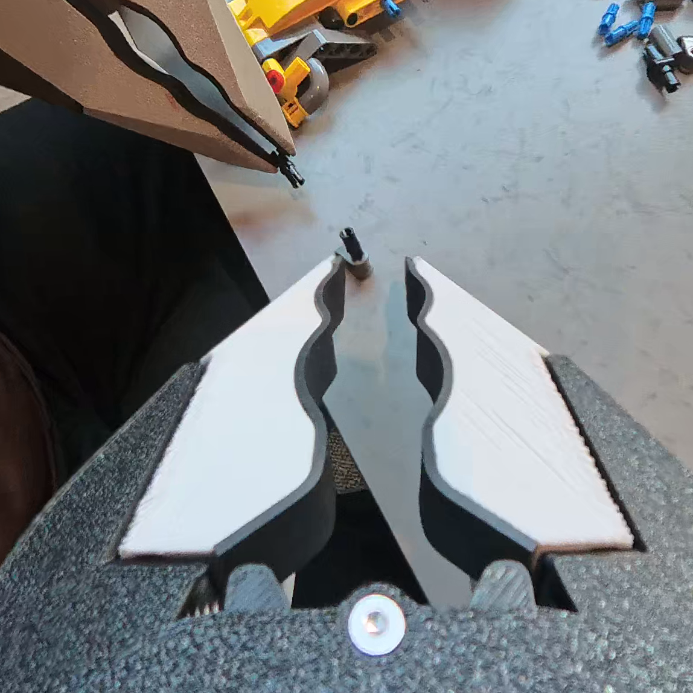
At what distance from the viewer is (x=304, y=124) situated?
200 millimetres

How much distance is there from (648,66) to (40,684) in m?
0.26

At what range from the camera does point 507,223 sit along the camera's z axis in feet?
0.59

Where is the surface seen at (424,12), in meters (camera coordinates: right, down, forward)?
(0.036, -0.154, 0.209)

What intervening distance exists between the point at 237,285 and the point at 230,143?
0.31m

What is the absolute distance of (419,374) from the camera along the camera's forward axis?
0.12 meters

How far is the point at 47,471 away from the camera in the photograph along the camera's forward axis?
0.29 m

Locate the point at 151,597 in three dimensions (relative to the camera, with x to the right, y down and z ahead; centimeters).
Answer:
(-2.3, 2.9, 6.2)

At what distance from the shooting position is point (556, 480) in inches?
2.82

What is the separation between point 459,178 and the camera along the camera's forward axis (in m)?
0.19

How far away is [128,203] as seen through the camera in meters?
0.37

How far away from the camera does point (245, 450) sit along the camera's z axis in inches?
3.12

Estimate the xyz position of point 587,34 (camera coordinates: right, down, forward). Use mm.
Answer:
(107, -139, 197)

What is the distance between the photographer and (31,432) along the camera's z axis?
292 millimetres

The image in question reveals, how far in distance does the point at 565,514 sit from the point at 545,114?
179mm
